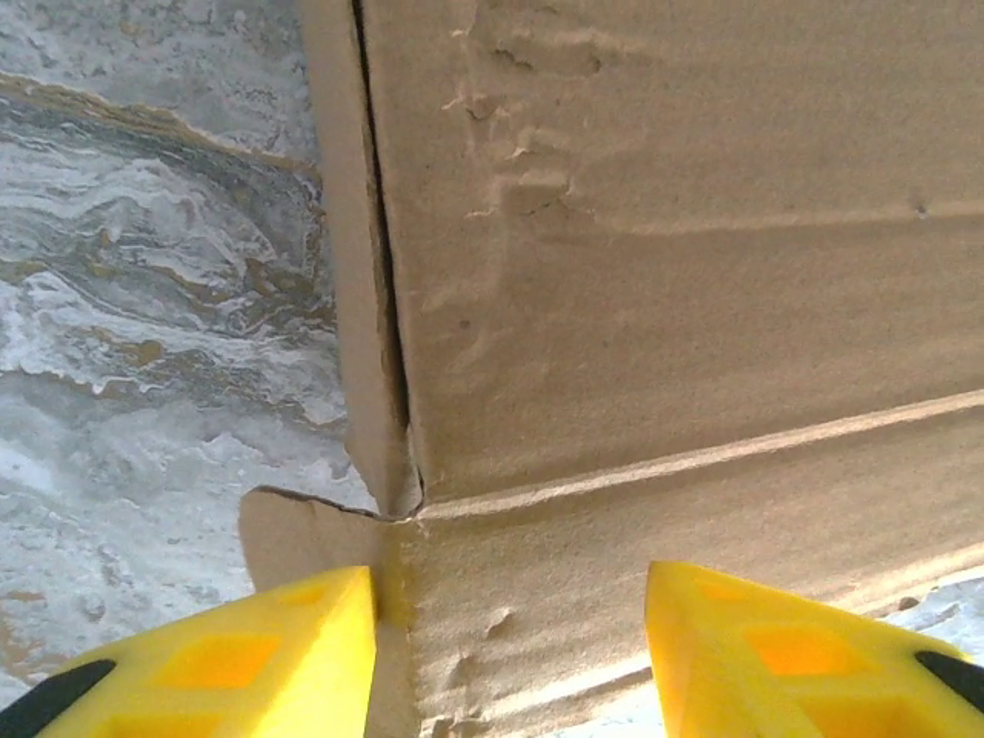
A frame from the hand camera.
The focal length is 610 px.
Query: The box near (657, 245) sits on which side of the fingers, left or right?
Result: Right, as far as I can tell.
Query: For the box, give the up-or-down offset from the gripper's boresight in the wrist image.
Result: Moving 44 mm up aligns it.
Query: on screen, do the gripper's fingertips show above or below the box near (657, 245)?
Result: The gripper's fingertips appear below the box near (657, 245) in the shot.
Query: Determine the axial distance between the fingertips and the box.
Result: Roughly 43 mm.
